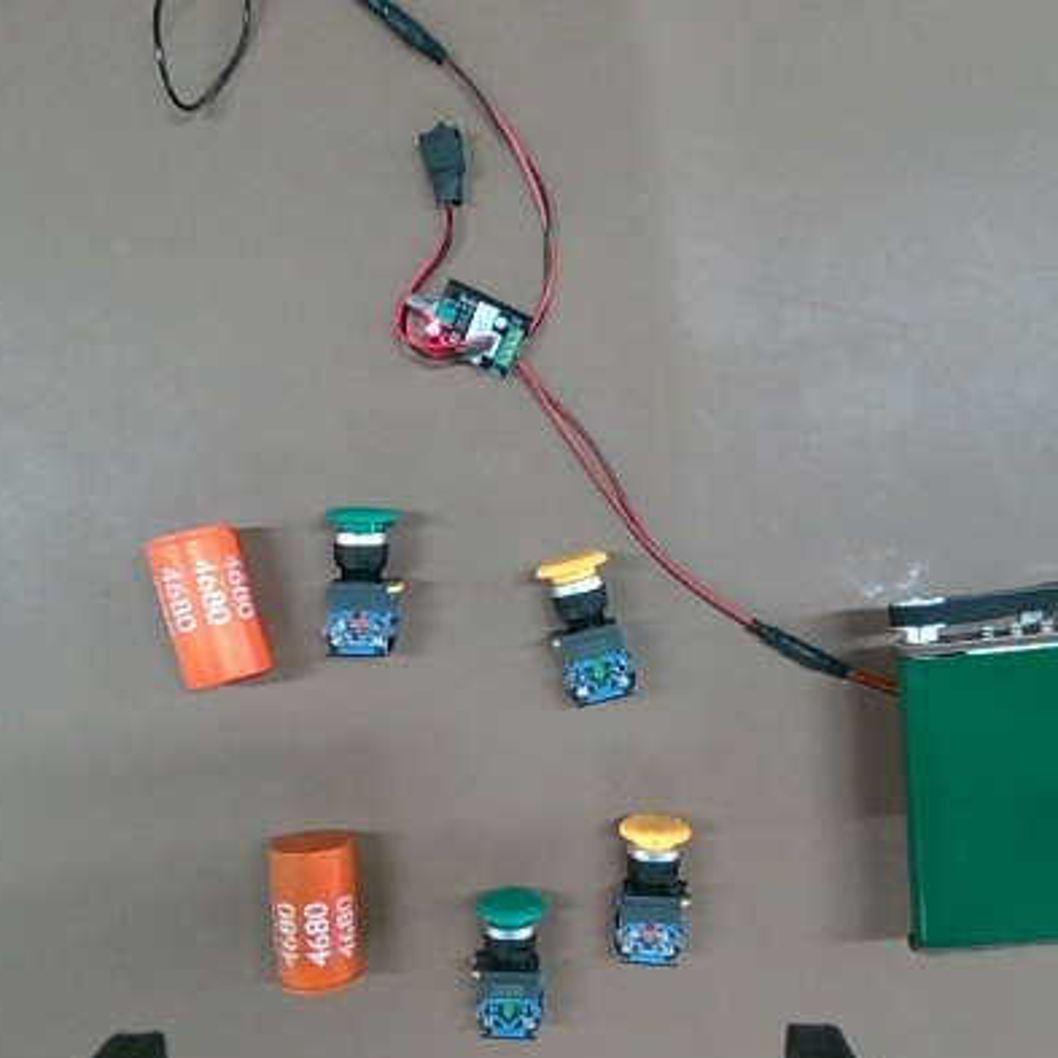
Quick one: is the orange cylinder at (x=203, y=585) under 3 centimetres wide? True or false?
False
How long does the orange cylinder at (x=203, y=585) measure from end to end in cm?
8.0 centimetres
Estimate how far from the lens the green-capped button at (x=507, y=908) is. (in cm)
57.0 centimetres
